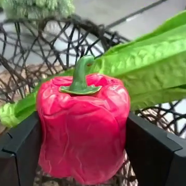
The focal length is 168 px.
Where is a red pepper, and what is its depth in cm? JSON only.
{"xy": [82, 126], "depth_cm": 8.6}
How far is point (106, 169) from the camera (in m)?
0.095
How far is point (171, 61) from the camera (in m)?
0.112
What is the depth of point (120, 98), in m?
0.091
